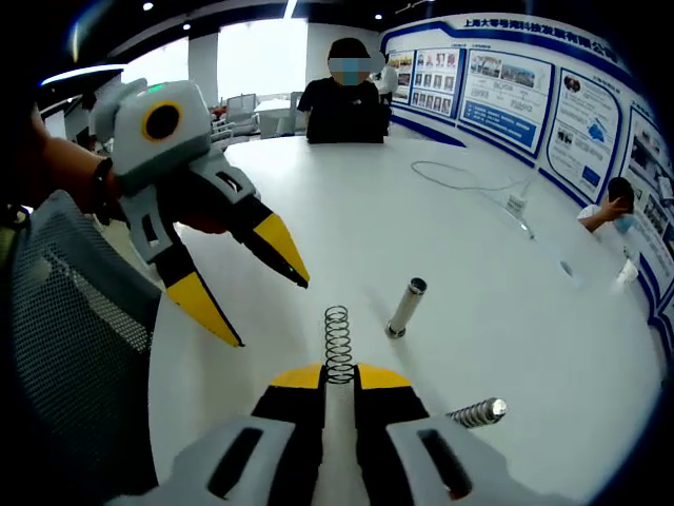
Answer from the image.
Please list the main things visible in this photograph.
The photograph shows two grippers with yellow and black fingers, coil springs, metal pins, a white table, a cable, a mesh chair, people and wall display panels.
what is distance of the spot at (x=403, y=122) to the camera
320.5cm
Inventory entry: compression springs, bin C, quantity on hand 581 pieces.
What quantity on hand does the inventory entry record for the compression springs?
The inventory entry records a quantity on hand of 581 pieces.
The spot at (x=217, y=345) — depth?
14.5cm
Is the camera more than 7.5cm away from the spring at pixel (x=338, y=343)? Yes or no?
Yes
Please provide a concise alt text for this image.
Wide-angle view of a gripper holding a coil spring above a white table, with a second gripper at the left and people in the background.
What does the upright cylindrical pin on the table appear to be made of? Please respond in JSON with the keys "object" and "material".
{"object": "upright cylindrical pin", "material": "metal"}
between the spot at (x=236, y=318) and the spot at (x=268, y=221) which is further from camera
The spot at (x=236, y=318)
